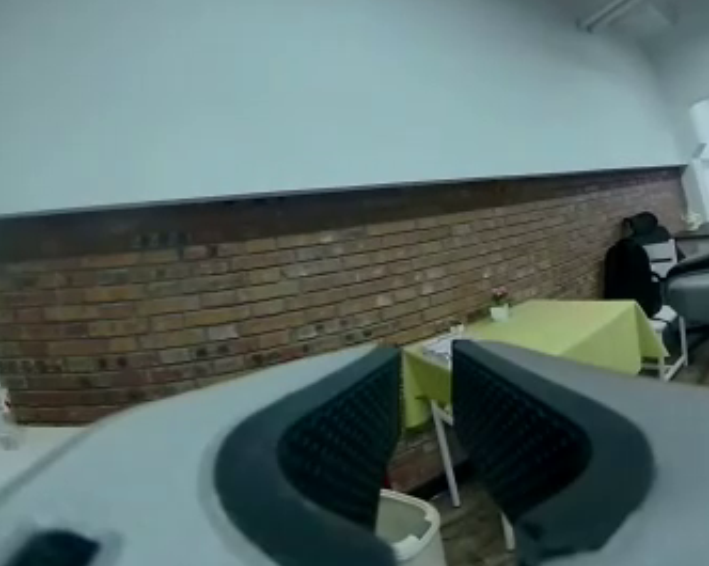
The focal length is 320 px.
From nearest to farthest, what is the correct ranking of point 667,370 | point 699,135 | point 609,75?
point 667,370
point 609,75
point 699,135

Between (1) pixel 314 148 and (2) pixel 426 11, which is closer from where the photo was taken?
(1) pixel 314 148

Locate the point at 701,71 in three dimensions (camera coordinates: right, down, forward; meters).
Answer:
(3.832, -2.073, 1.791)

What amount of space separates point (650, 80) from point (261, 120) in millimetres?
3994

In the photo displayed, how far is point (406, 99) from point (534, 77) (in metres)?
1.013

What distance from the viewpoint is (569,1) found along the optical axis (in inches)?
67.58

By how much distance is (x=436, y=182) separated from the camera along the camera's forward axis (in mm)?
1323

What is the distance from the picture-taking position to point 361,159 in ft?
3.872

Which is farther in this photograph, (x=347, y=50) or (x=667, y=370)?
(x=667, y=370)

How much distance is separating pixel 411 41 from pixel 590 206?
1.636m

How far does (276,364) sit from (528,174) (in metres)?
1.472

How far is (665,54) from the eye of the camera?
2047 millimetres

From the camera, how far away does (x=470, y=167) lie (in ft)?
4.390

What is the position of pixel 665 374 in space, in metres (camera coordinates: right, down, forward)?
(1.686, 0.655, 1.383)

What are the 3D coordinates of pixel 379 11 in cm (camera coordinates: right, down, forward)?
(7.2, -126.5, 117.7)

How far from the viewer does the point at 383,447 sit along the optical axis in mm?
109

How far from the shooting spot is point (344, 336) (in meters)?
1.322

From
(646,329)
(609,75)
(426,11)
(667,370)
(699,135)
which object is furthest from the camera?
(699,135)

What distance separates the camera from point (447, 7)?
1.293 m

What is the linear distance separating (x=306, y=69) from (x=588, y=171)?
5.986ft

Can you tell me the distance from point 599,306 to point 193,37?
197.4cm

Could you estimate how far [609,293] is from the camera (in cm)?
177.0

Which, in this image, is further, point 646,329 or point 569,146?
point 569,146
